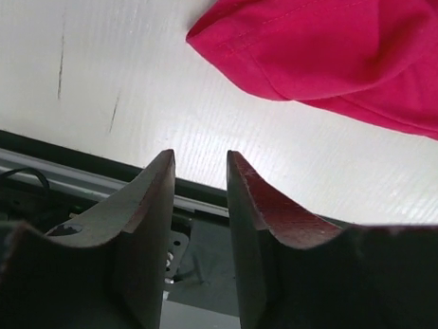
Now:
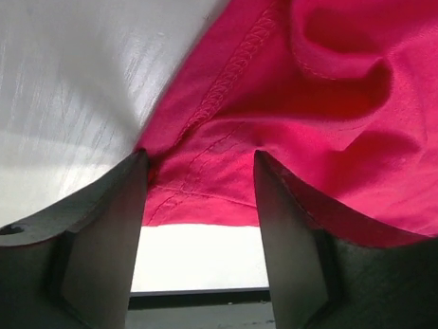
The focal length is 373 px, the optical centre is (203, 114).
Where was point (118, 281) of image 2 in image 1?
on the gripper
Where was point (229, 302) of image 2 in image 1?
hidden
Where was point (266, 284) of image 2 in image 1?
[342, 212]
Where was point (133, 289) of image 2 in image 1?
[199, 175]
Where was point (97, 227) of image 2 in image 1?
on the gripper
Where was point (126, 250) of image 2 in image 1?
on the gripper
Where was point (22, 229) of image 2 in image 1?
on the gripper
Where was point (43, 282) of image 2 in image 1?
on the gripper
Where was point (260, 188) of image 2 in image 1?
on the gripper
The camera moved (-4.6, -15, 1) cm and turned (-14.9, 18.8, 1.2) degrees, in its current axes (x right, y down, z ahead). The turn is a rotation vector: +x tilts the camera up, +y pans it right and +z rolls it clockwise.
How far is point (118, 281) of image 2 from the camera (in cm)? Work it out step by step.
Match in image 1: it moves with the camera, so can't triangulate
Depth by eye ≈ 10.1 cm
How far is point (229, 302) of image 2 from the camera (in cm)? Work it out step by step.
Match in image 1: hidden, so can't triangulate
Depth by eye ≈ 33.5 cm
